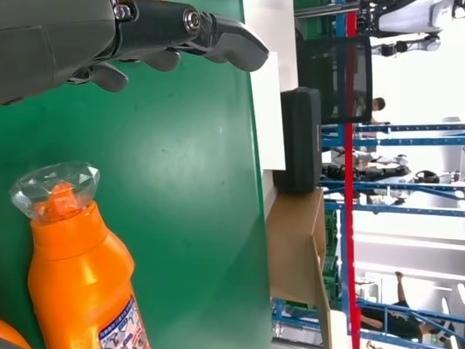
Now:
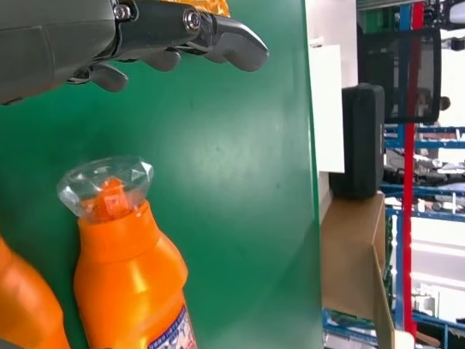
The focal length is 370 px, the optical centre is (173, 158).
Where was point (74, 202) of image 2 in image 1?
[27, 205]
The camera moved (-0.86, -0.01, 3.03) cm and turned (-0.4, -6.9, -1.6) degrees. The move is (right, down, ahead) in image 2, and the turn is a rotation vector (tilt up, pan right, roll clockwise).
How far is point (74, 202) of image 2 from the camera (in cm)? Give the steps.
In image 1: (27, 205)
Lens distortion: small
Corrected for the turn = (27, 205) rotated by (0.4, 6.9, 1.6) degrees = (75, 197)
Shift in y = 197 - 202 = -5 px, too small to triangulate
Depth ≈ 23.1 cm
